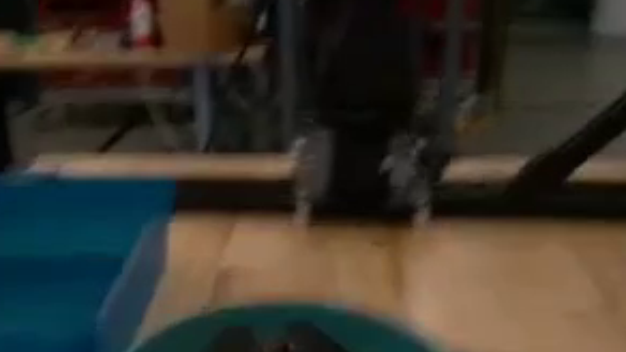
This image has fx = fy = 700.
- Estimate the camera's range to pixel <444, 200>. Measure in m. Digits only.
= 0.65
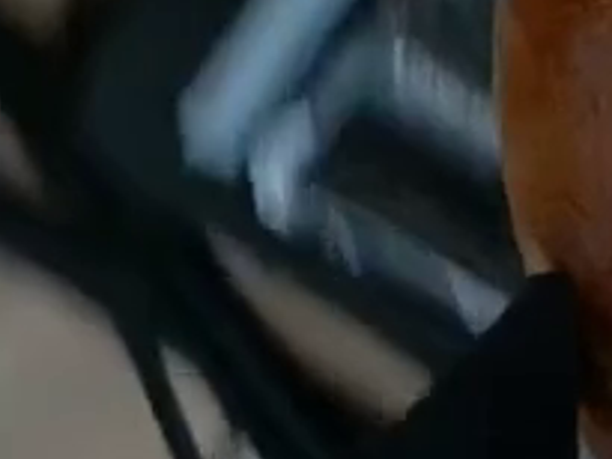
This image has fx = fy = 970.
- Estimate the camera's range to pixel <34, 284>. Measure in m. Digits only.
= 0.40
